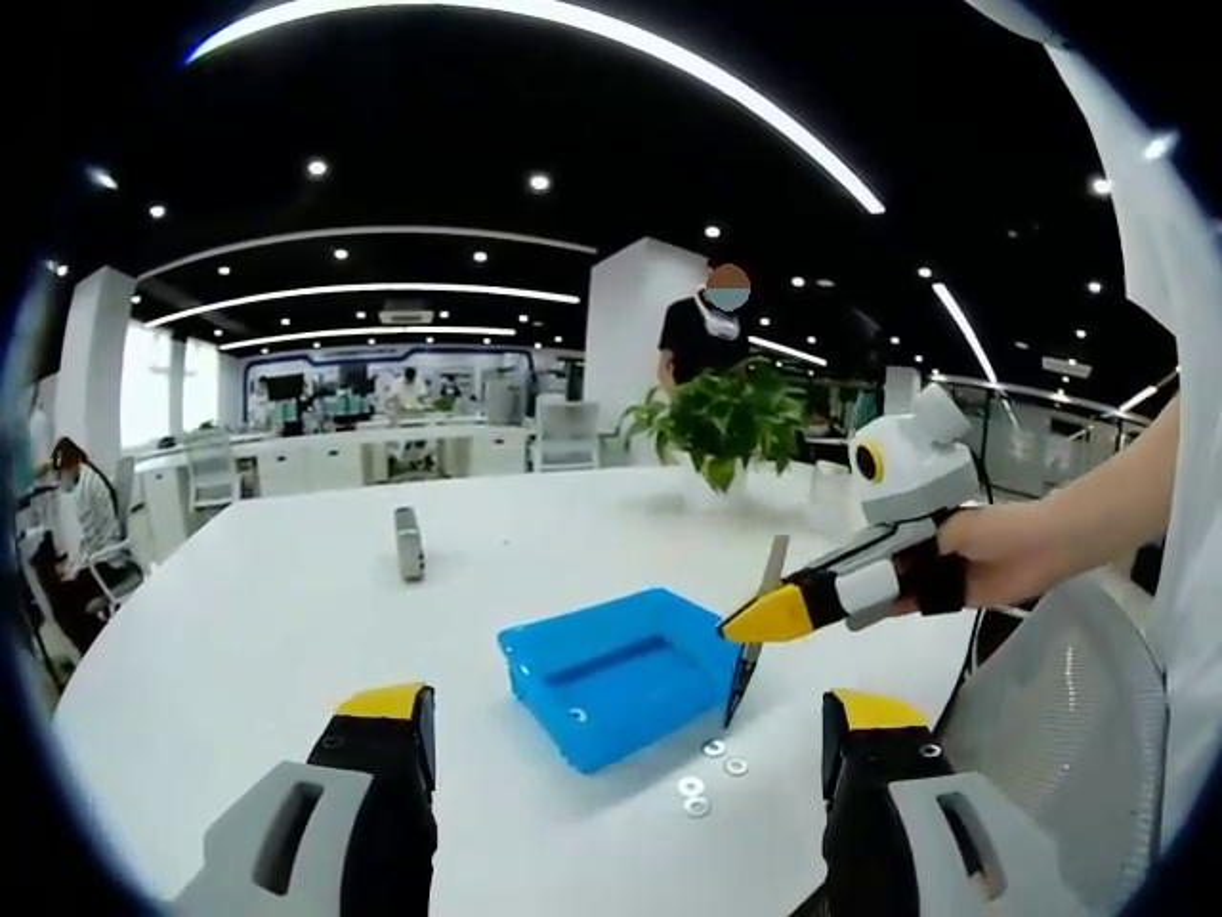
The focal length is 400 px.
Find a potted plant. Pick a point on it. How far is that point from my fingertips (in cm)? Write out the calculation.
Where the fingertips would meet: at (645, 687), depth ≈ 11.6 cm
Potted plant: at (736, 419), depth ≈ 73.8 cm
Forward = object depth - fingertip depth = 73.8 - 11.6 = 62.2 cm
Right of the fingertips ≈ 18.9 cm
Down from the fingertips ≈ -20.9 cm
Total distance = sqrt(forward^2 + right^2 + down^2) = sqrt(62.2^2 + 18.9^2 + (-20.9)^2) = 68.3 cm
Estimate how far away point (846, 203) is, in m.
1.977
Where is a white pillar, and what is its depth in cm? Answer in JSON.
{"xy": [646, 276], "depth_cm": 292.7}
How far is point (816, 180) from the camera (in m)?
1.839
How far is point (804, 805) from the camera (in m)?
0.180
